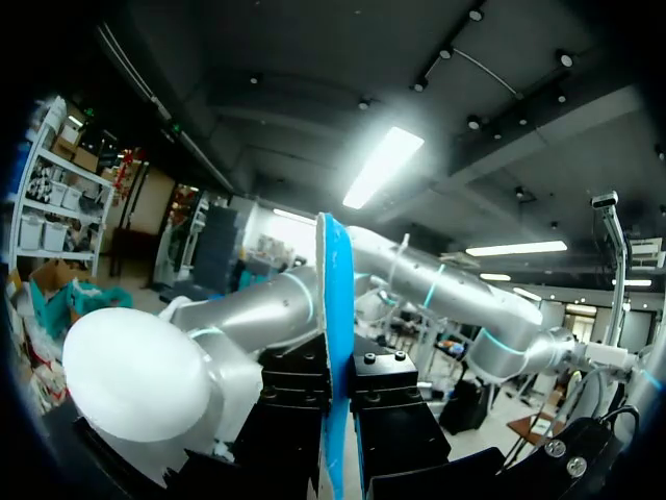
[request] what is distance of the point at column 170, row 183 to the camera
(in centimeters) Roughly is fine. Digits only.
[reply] 320
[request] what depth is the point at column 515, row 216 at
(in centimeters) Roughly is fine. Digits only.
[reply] 254
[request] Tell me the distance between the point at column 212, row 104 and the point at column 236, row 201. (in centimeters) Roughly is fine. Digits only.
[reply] 264
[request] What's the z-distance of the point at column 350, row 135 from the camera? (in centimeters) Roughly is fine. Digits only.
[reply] 254
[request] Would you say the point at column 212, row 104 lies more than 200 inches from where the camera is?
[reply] no
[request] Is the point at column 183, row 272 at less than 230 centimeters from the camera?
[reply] no
